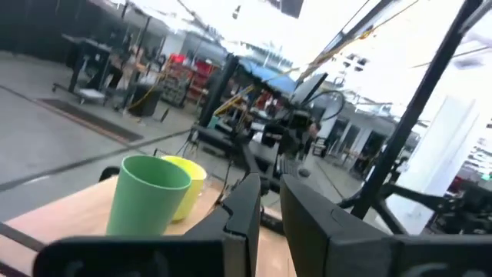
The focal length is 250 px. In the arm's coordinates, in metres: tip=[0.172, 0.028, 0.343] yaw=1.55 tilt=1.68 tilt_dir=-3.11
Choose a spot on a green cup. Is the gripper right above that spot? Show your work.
Green cup: at (152, 185)
Spot straight below the gripper: below the image
Gap right in the image ≈ -0.079 m
Gap up in the image ≈ 0.145 m
Image right, in the arm's axes = (cos(yaw), sin(yaw)) = (cos(1.55), sin(1.55)) = (0.021, 1.000)
Image up, in the arm's axes = (-sin(yaw), cos(yaw)) = (-1.000, 0.021)
Move = gap right * image right + gap up * image up = -0.079 * (0.021, 1.000) + 0.145 * (-1.000, 0.021) = (-0.147, -0.076) m
New position = tip + move = (0.172, 0.028) + (-0.147, -0.076) = (0.025, -0.048) m
Length of the move = sqrt((-0.147)^2 + (-0.076)^2) = 0.165 m
Lined up (within 0.02 m)? 0.165 >= 0.02, so no
